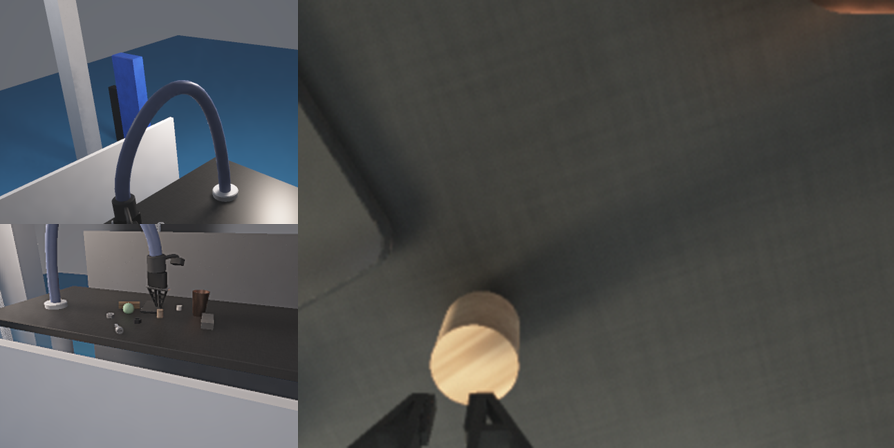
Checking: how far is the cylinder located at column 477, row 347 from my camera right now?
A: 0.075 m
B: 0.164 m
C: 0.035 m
B
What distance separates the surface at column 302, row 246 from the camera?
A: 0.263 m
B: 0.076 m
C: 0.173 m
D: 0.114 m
C
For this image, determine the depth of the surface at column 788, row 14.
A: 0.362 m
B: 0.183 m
B
